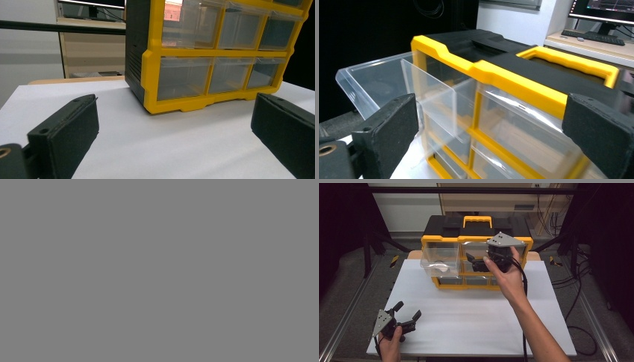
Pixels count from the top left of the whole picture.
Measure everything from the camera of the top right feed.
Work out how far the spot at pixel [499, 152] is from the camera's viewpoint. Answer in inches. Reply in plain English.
Estimated at 7.8 inches.
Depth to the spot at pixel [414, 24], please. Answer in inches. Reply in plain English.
Estimated at 49.7 inches.
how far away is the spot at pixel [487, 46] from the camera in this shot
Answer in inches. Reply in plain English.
That's 8.8 inches.
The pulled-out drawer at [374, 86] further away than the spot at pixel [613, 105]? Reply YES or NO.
YES
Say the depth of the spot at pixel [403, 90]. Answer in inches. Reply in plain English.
Depth: 9.7 inches.
